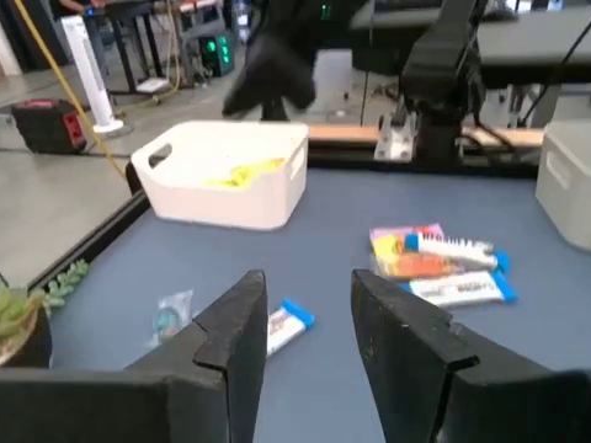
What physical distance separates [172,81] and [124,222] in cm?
424.8

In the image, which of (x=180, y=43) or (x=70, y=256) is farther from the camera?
(x=180, y=43)

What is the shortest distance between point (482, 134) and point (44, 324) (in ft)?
1.892

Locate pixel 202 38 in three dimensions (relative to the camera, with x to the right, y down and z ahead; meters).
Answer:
(-1.039, -2.037, 4.398)

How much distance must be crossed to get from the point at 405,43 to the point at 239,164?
502 mm

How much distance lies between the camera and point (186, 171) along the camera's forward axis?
54.9cm

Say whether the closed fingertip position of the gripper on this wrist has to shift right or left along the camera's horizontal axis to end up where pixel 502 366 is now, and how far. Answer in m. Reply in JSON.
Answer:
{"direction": "right", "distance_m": 0.027}

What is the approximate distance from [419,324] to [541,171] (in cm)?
45.8

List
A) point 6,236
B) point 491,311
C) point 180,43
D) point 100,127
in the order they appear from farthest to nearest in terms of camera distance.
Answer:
point 180,43 → point 100,127 → point 6,236 → point 491,311

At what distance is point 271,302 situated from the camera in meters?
0.360

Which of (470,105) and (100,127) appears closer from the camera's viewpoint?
(470,105)

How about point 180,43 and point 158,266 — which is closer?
point 158,266

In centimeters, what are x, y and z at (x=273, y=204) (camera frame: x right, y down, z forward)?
(-2.4, -1.8, 44.1)

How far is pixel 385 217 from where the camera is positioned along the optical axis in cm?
46.2

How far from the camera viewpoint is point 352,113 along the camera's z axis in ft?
10.525

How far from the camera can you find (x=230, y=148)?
0.541m

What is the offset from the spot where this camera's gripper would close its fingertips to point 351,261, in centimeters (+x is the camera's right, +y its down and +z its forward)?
(5.1, 2.0, 29.0)

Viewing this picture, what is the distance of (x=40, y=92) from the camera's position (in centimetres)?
442.9

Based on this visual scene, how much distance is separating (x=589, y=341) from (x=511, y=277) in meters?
0.077

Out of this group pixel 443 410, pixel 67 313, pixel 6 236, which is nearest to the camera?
pixel 443 410

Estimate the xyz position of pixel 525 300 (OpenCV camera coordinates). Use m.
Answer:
(0.191, 0.066, 0.341)

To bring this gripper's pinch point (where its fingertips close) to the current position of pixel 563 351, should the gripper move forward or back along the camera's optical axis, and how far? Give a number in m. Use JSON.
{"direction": "forward", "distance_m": 0.187}

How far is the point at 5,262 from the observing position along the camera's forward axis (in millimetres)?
1878

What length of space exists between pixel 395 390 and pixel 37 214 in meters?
2.668

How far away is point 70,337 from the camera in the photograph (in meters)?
0.338

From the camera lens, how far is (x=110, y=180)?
2.565m

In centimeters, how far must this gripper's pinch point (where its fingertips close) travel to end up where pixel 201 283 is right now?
29.8
